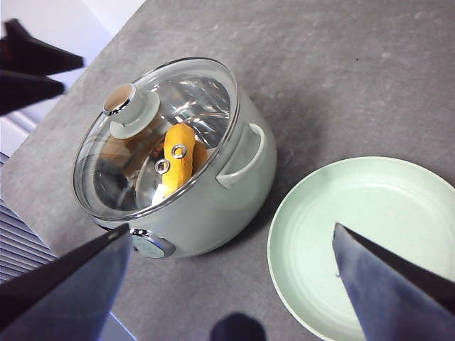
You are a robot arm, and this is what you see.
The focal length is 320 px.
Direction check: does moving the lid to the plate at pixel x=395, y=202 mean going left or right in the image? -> right
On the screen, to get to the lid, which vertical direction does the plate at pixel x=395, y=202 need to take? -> up
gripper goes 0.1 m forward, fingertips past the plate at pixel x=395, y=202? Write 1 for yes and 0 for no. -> 0
